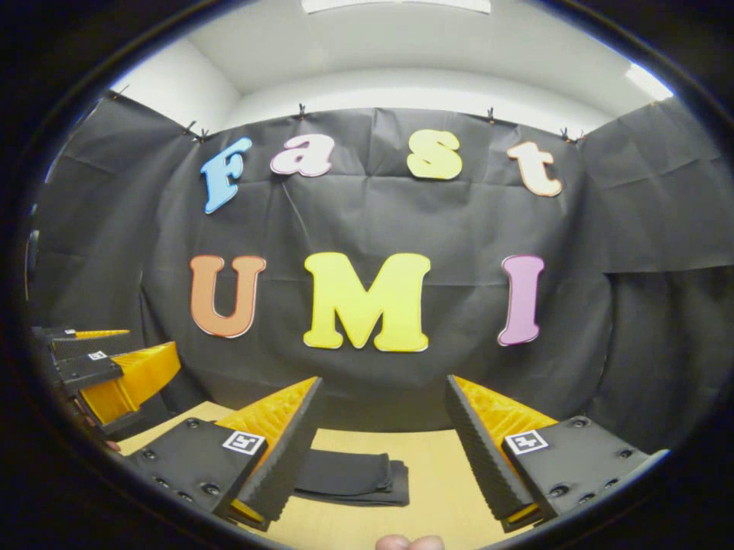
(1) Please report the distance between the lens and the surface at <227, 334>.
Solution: ~70.9 centimetres.
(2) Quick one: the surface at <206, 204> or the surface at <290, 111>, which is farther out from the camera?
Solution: The surface at <290, 111>.
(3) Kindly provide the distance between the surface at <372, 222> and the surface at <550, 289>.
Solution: ~63.0 centimetres.
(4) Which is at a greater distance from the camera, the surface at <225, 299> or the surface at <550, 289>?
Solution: The surface at <225, 299>.
